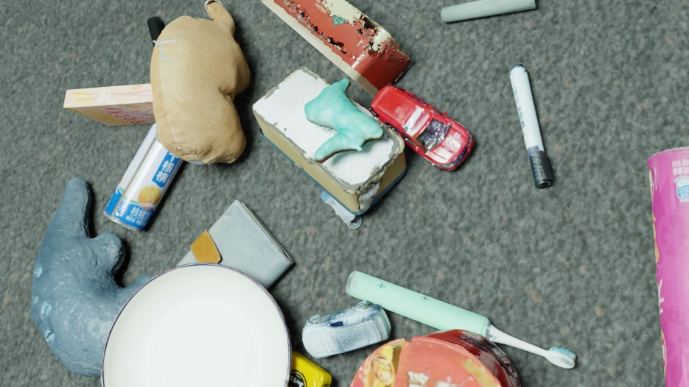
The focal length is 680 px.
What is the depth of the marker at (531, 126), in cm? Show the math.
Opposite edges: (515, 65), (546, 187)
Actual size parallel to the image plane ≈ 12.5 cm
Size in pixels = √((546 - 515)² + (187 - 65)²) = 126 px
Depth = focal length × actual size / size in pixels = 680 × 12.5 / 126 = 67.5 cm
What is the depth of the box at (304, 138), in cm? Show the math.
Opposite edges: (274, 87), (391, 188)
Actual size parallel to the image plane ≈ 16.7 cm
Size in pixels = √((391 - 274)² + (188 - 87)²) = 155 px
Depth = focal length × actual size / size in pixels = 680 × 16.7 / 155 = 73.3 cm
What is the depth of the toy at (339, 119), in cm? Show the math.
Opposite edges: (314, 159), (377, 122)
Actual size parallel to the image plane ≈ 7.4 cm
Size in pixels = √((377 - 314)² + (159 - 122)²) = 73 px
Depth = focal length × actual size / size in pixels = 680 × 7.4 / 73 = 68.9 cm
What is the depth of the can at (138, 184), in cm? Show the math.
Opposite edges: (156, 124), (105, 215)
Actual size parallel to the image plane ≈ 12.7 cm
Size in pixels = √((156 - 105)² + (215 - 124)²) = 104 px
Depth = focal length × actual size / size in pixels = 680 × 12.7 / 104 = 83.0 cm
